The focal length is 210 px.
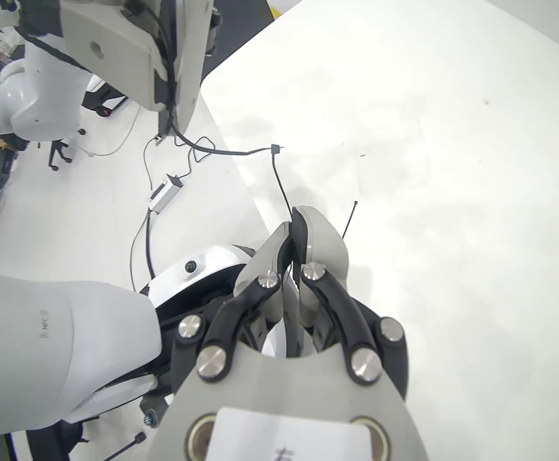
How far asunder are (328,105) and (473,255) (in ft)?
1.124

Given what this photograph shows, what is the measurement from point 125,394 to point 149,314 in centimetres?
14.4

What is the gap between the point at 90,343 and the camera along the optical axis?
28.3cm

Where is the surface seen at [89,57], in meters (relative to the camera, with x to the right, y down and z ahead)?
(-0.071, -0.057, 0.065)

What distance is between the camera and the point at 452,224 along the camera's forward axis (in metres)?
0.290

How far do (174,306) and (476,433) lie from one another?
2.897ft

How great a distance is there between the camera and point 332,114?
0.397 meters

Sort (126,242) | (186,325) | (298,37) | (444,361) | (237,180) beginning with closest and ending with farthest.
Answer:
(186,325) < (444,361) < (298,37) < (237,180) < (126,242)

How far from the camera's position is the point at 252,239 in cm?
111.3

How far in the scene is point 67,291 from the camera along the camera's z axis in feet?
0.990

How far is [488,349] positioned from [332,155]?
0.343 metres

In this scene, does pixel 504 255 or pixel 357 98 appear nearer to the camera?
pixel 504 255

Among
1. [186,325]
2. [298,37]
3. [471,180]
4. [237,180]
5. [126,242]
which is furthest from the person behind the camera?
[126,242]

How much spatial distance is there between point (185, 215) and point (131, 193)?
0.684 meters

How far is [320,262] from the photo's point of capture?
9.4 cm

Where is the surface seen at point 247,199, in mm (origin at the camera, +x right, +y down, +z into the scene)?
(-232, -122, 1191)

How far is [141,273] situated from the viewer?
1339 millimetres

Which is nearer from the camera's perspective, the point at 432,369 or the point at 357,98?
the point at 432,369

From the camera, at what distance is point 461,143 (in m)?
0.311

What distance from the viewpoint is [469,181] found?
29.6cm

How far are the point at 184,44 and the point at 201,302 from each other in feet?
3.049

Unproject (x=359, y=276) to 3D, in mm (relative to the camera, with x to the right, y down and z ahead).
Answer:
(104, 83, 313)
